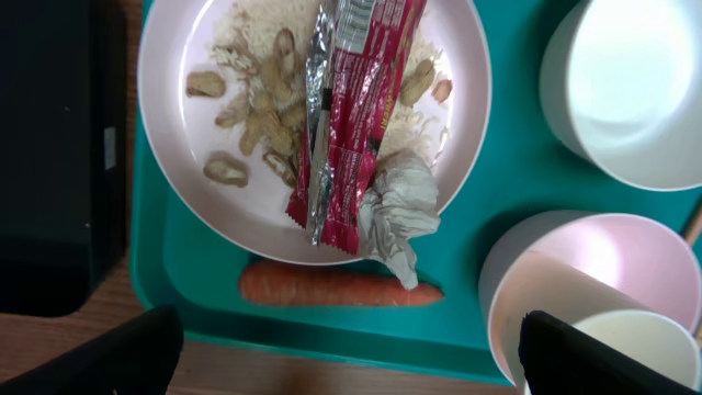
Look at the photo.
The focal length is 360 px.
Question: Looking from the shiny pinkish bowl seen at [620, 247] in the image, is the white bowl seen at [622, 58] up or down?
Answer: Up

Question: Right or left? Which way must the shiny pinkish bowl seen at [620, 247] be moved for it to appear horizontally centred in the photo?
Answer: Left

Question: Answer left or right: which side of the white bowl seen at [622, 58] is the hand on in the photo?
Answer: Left

